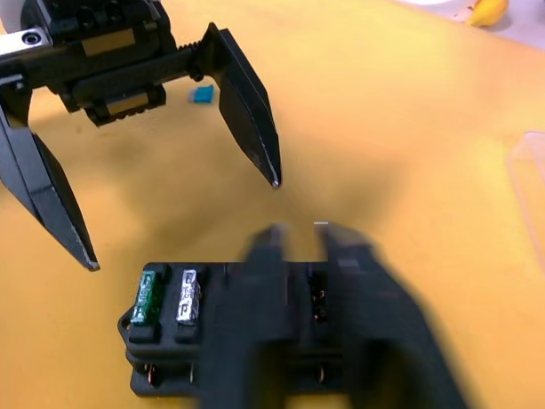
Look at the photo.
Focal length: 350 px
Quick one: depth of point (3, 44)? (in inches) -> approx. 4.7 inches
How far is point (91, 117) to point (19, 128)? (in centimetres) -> approx. 4.0 centimetres
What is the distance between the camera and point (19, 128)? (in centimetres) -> approx. 11.7 centimetres
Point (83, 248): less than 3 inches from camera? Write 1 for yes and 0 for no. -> 0
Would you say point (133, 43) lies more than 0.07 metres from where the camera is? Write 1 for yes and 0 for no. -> 1
